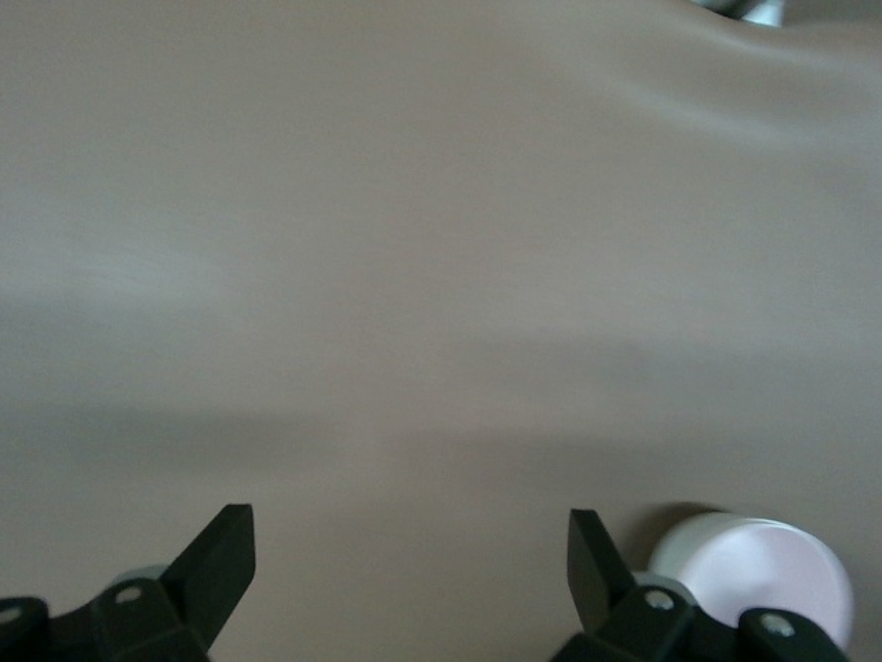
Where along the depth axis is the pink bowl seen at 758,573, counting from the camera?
The pink bowl seen at 758,573 lies at roughly 36 cm from the camera.
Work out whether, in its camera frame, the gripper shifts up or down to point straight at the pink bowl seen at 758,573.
Seen from the hand camera, aiming at the pink bowl seen at 758,573 calls for a shift down.
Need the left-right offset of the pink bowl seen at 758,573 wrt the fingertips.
The TCP must translate sideways to align with the pink bowl seen at 758,573, by 22 cm right.
